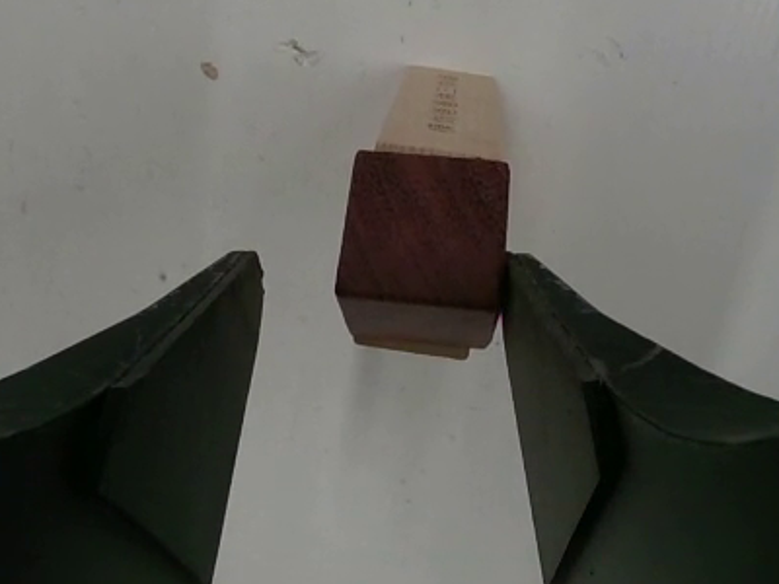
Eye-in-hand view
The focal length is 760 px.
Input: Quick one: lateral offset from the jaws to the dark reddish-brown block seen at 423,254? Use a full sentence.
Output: The sideways correction needed to align the end effector with the dark reddish-brown block seen at 423,254 is 0.9 cm right.
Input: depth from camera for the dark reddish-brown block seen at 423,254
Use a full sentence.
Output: The image puts the dark reddish-brown block seen at 423,254 at a depth of 13.7 cm.
